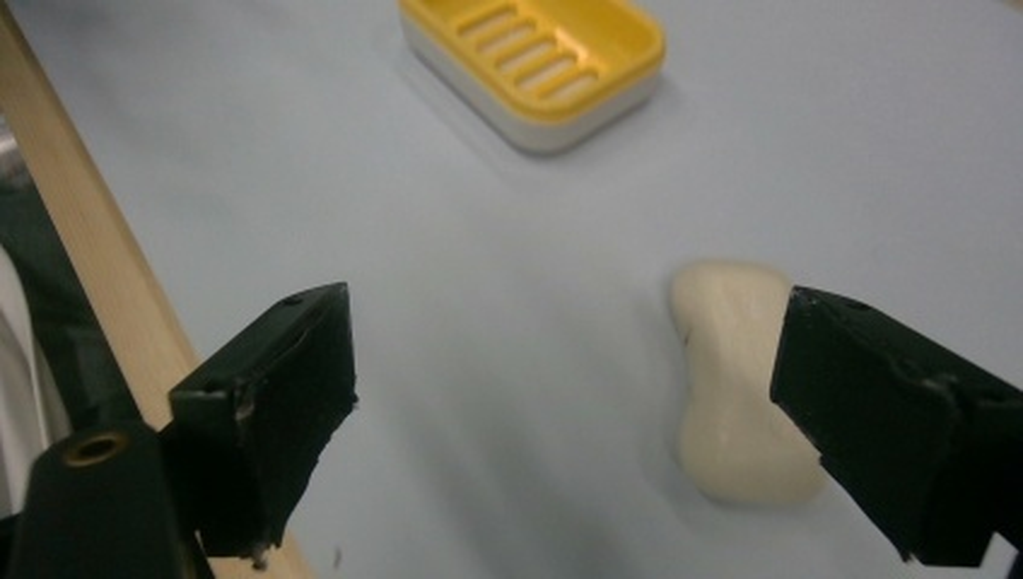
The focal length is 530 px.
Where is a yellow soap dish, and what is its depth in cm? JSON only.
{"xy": [548, 63], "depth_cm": 28.3}
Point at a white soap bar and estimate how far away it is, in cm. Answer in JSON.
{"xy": [751, 459], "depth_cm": 17.0}
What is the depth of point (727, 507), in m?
0.191
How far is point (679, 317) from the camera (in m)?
0.207
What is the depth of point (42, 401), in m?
0.227
